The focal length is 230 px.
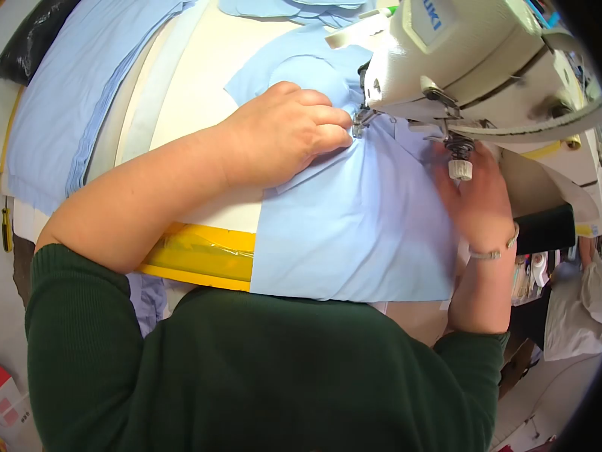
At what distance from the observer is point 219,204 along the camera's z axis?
0.23 meters

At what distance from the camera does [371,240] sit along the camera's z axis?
25.1cm

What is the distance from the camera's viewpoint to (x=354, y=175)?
24.2 cm

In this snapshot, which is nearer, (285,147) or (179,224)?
(285,147)

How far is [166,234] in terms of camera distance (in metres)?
0.22

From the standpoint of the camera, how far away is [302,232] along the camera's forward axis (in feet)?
0.79

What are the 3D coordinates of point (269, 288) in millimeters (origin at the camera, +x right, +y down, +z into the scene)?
(-33, 67, 238)

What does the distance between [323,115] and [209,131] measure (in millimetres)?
100

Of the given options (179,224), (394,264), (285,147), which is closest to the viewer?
(285,147)

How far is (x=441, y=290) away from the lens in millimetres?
274

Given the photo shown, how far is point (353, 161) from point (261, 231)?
123 mm

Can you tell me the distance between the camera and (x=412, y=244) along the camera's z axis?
0.26 metres

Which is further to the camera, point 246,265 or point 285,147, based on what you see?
point 246,265

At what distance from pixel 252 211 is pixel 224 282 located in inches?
3.19

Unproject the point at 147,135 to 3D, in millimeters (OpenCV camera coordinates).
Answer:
(-171, -105, 206)

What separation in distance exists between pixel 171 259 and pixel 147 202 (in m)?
0.09

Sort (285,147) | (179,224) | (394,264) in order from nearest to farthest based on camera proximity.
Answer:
(285,147), (179,224), (394,264)

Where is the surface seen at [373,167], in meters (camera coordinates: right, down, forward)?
(0.082, -0.065, 0.245)

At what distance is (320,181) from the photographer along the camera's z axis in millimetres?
239

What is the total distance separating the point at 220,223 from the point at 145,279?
0.38 m

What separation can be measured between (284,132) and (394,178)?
14.6 cm

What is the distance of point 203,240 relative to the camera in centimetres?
22.6
